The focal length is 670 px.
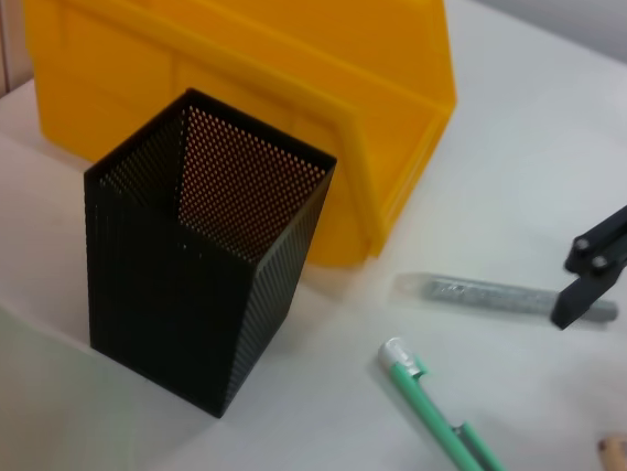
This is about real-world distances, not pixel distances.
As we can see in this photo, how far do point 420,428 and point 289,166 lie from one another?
5.64 inches

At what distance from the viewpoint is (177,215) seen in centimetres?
33.7

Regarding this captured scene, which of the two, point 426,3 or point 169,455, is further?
point 426,3

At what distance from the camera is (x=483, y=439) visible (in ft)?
1.08

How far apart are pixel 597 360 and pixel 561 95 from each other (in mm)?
275

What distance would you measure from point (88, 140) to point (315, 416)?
202mm

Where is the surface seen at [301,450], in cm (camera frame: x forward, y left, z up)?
(30.4, 0.6, -9.8)

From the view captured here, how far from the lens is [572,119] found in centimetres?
55.3

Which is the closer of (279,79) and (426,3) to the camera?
(279,79)

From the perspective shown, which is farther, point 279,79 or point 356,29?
point 356,29

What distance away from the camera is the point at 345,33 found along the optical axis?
40.9cm

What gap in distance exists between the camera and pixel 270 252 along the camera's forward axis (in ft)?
0.77

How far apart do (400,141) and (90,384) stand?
0.25 meters

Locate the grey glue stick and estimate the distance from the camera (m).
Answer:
[506,293], 0.385 m

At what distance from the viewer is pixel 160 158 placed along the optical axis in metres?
0.29

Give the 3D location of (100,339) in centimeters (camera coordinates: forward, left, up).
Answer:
(30.3, 9.6, -4.7)

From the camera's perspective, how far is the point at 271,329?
32.2cm

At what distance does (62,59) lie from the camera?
34.4 cm
